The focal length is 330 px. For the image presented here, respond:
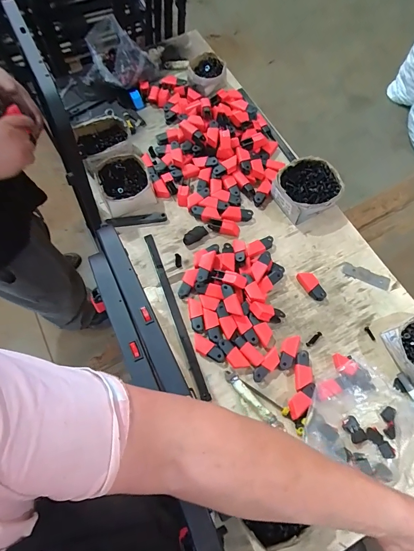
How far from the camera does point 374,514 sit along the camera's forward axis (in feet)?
1.09

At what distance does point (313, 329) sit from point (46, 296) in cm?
82.9

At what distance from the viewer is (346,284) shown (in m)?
0.84

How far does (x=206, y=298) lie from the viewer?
0.81 meters

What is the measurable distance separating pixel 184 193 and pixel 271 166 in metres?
0.27

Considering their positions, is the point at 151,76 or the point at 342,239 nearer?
the point at 342,239

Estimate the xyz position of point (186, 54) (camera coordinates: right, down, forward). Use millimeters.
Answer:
(-74, -809, 1212)

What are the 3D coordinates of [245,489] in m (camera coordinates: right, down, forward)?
(0.036, 0.200, 0.308)

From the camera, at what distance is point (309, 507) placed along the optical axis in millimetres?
331

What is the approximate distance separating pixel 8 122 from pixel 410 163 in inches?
76.02

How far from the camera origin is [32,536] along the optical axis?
259 mm

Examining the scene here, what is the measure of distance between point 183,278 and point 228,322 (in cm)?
16.1

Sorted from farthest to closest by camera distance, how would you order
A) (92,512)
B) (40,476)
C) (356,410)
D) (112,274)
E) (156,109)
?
(156,109) > (356,410) > (112,274) > (92,512) > (40,476)

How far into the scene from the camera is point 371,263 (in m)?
0.87

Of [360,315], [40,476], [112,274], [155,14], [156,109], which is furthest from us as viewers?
[155,14]

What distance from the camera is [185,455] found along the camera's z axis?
0.991 ft

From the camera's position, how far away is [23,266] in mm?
965

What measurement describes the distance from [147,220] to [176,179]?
16.6 cm

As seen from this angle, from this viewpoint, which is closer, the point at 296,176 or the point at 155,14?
the point at 296,176

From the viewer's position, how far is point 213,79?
1.06m

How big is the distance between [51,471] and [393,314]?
81.0cm

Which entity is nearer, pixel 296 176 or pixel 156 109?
pixel 296 176

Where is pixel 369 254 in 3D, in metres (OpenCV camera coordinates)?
(0.433, -0.055, 0.881)
